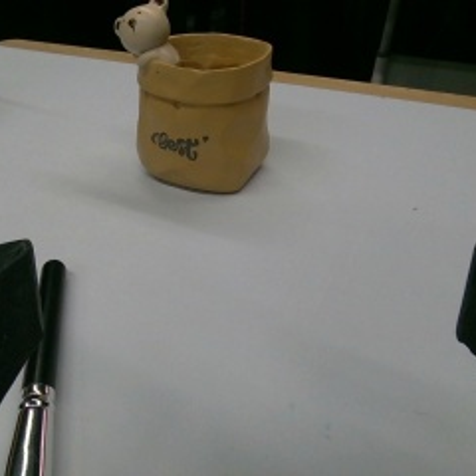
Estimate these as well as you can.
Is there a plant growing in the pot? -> No, no plant can be seen in the pot.
Does the tan pot located at 205,114 fit in 3.7 centimetres of space side to side? -> no
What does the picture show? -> A tan pot with a small bear figure on its rim stands on a white surface, with a black-and-silver tool lying at the lower left and dark gripper fingers at the edges.
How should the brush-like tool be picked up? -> Grip it gently by its slim black handle.
Give me the depth of the tan pot located at 205,114. Round it. Don't use digits. -> twenty-four centimetres
